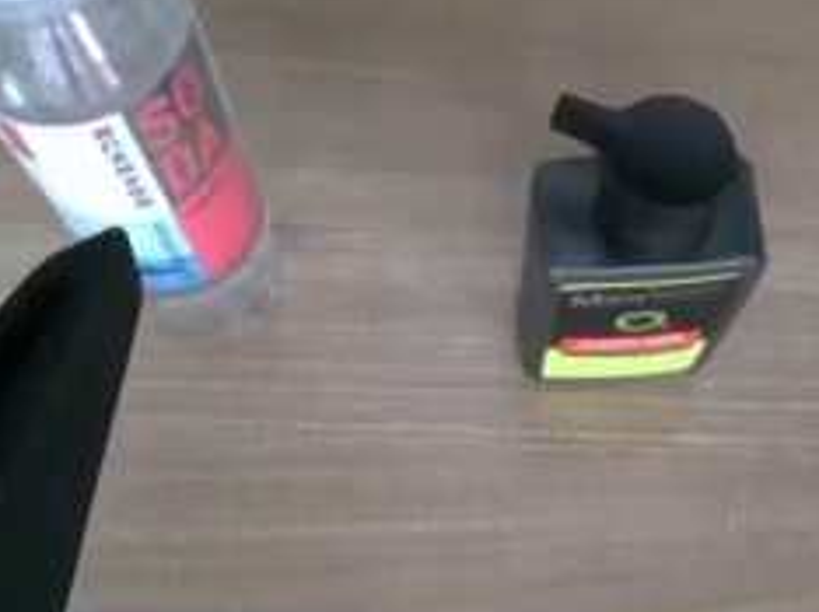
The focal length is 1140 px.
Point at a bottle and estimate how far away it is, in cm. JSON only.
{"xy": [68, 36], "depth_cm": 23.9}
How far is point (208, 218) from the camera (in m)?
0.324
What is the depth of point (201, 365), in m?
0.392
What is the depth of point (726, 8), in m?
0.442
